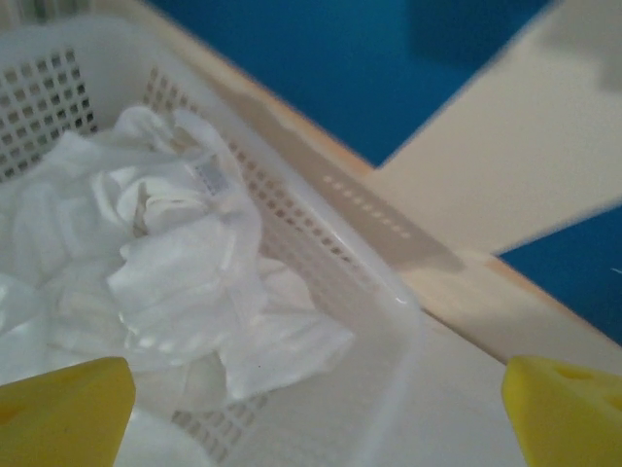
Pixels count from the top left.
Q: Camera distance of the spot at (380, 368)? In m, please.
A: 0.273m
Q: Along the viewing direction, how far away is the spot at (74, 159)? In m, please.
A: 0.268m
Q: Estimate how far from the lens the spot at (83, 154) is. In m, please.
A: 0.266m
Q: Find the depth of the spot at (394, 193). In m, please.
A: 0.311m
